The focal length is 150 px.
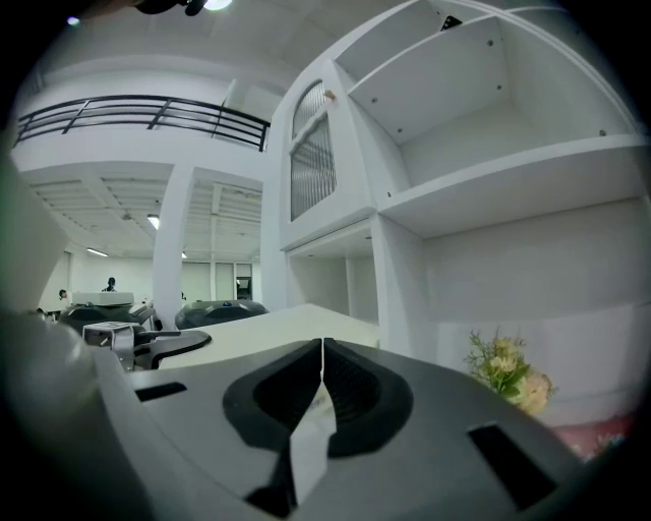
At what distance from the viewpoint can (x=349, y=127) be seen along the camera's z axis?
0.221 m

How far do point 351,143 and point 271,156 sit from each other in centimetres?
165.3

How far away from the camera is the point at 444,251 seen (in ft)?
1.033

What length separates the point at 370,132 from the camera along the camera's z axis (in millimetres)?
254

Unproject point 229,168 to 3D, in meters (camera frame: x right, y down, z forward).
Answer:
(-0.977, -0.964, 1.283)

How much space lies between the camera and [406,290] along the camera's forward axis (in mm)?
231

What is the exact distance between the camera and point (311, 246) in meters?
0.323

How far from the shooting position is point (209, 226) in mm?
2475

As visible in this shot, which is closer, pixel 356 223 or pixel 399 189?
pixel 356 223

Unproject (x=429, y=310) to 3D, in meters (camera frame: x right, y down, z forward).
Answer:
(0.249, 0.115, 0.317)

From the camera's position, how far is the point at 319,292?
0.442 meters

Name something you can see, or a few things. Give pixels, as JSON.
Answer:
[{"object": "board", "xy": [253, 330]}]

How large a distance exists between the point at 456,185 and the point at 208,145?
6.628 ft

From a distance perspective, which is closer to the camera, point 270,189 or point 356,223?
point 356,223

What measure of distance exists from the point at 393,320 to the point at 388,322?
1.4 centimetres

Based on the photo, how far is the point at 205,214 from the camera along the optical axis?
6.926ft

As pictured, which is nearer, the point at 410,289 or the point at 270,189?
the point at 410,289

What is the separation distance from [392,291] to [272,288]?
1.086 metres
